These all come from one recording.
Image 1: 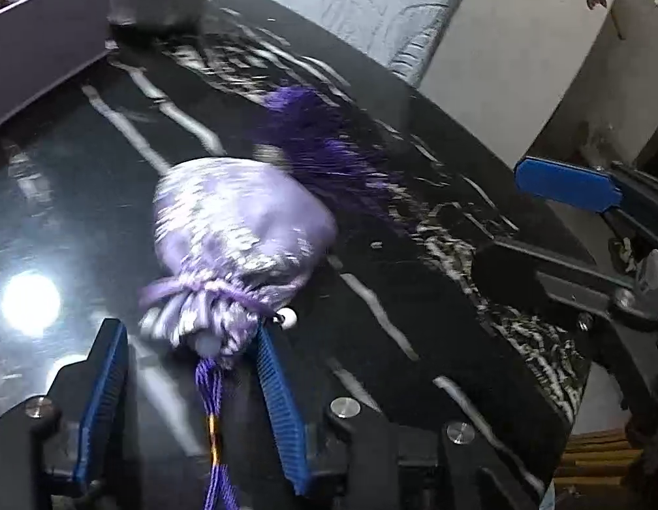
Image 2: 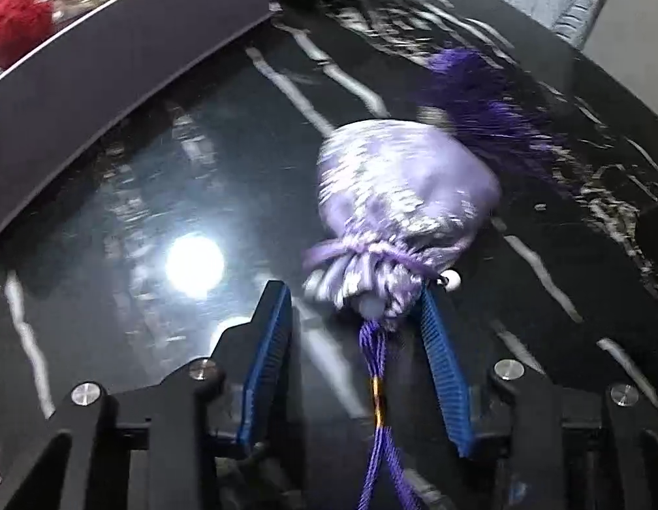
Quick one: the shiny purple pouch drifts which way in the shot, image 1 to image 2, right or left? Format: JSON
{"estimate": "right"}
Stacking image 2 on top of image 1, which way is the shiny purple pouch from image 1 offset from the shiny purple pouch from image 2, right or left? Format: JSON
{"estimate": "left"}
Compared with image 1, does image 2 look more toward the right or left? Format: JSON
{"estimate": "left"}
